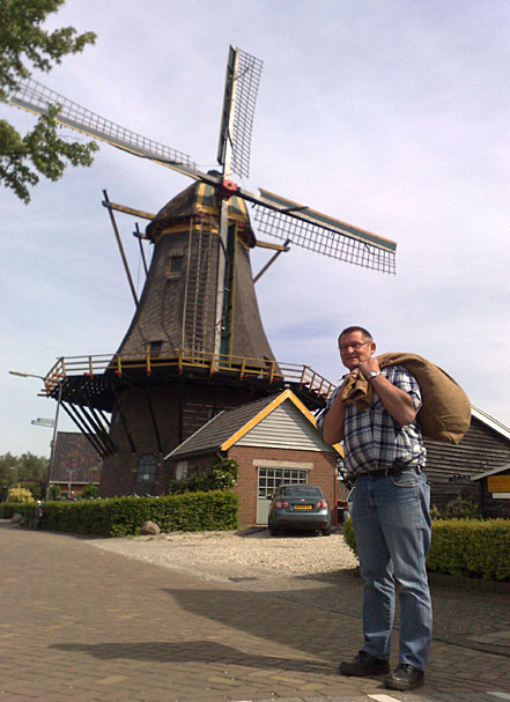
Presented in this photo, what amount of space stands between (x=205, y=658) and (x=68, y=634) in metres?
1.34

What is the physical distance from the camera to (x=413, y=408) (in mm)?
3596

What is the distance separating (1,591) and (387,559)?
5.19m

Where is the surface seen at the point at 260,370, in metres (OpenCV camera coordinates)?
(0.24, 0.82, 25.78)

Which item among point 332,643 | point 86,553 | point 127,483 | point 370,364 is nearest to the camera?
point 370,364

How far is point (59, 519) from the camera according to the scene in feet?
79.8

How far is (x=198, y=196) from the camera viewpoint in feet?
97.0

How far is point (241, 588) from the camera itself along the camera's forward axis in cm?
790

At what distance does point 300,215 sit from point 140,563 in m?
22.9

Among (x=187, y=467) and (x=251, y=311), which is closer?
(x=187, y=467)

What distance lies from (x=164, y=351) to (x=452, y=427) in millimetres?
21823

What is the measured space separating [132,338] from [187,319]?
3051 millimetres

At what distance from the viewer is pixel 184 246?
29000mm

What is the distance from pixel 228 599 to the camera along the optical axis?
22.5 ft

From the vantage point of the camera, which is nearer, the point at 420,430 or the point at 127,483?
the point at 420,430

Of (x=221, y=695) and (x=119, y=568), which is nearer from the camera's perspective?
(x=221, y=695)

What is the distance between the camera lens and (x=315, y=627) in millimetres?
5289

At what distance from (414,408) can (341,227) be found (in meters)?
28.5

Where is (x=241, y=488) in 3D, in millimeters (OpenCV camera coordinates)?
(-460, 4564, 20453)

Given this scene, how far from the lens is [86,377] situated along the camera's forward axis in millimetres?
26312

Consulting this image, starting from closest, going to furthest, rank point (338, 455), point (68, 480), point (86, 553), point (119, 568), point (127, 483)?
point (119, 568), point (86, 553), point (338, 455), point (127, 483), point (68, 480)

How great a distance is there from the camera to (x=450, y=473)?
63.6ft

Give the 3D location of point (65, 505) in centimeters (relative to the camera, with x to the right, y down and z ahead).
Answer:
(-732, 598, 2380)
